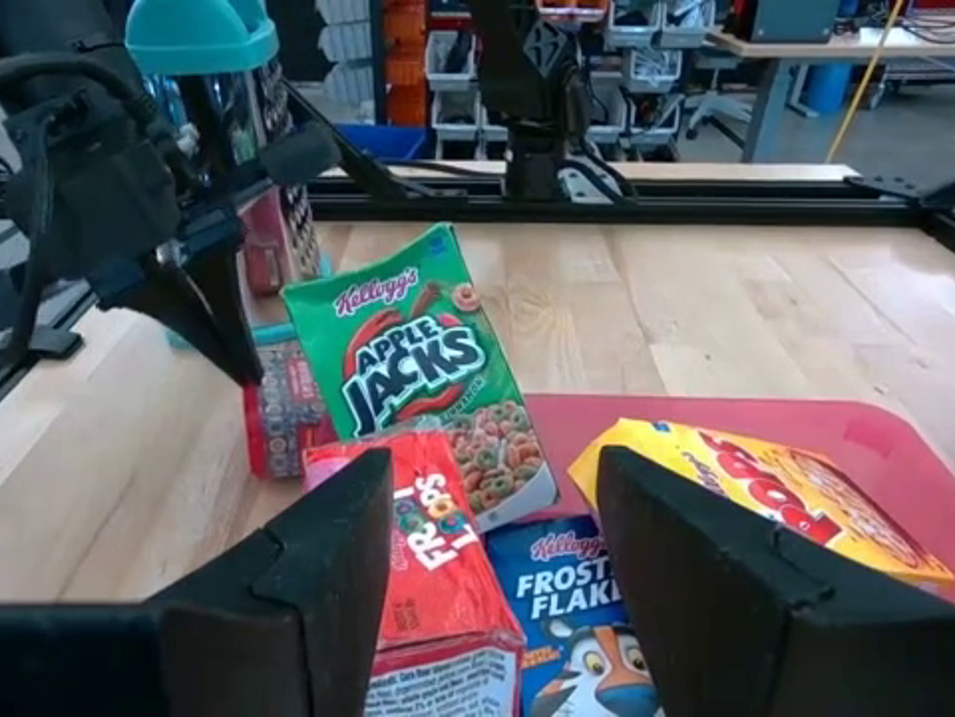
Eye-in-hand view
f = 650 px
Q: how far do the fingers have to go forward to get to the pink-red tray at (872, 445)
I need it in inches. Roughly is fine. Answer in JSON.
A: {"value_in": 6}
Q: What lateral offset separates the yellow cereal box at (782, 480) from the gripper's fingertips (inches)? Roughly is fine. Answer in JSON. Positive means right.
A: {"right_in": 5}
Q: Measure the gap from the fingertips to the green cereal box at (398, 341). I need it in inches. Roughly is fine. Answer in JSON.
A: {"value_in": 6}
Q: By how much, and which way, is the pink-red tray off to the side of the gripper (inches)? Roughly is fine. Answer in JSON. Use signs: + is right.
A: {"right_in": 7}
